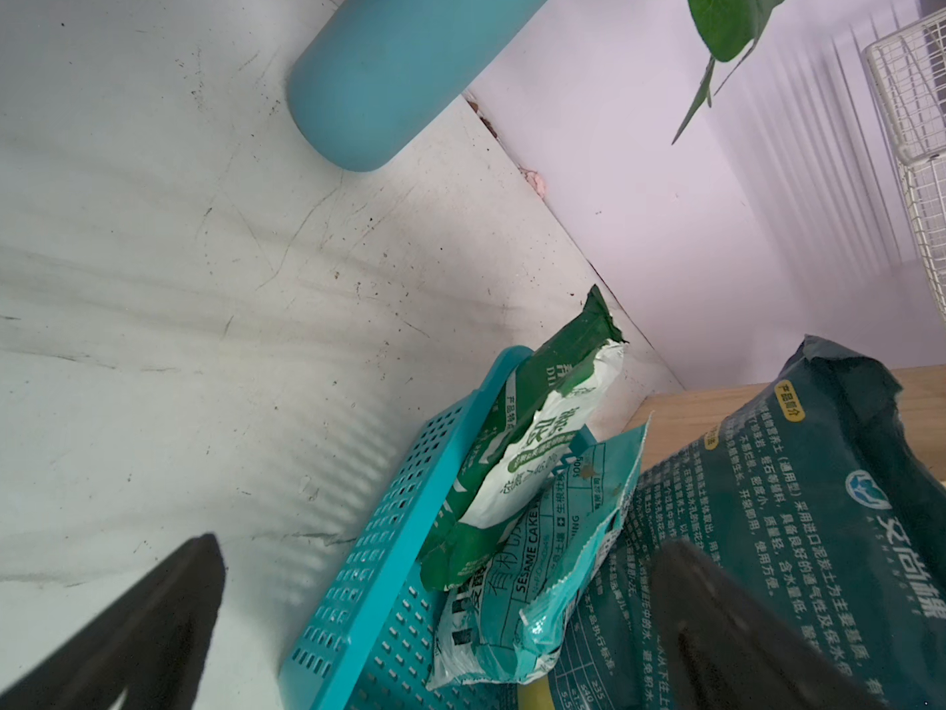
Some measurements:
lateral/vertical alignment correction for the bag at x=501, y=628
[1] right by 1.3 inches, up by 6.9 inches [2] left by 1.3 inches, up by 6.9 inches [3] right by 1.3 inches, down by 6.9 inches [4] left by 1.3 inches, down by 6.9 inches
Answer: 3
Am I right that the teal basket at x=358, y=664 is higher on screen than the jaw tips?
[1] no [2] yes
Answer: 1
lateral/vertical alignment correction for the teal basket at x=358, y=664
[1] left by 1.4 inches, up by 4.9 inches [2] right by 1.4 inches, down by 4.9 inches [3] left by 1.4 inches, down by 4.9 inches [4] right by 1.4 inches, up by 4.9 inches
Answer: 3
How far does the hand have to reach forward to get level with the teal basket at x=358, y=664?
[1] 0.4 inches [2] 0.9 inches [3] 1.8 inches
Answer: 3
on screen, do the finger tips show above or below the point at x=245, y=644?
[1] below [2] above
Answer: 2
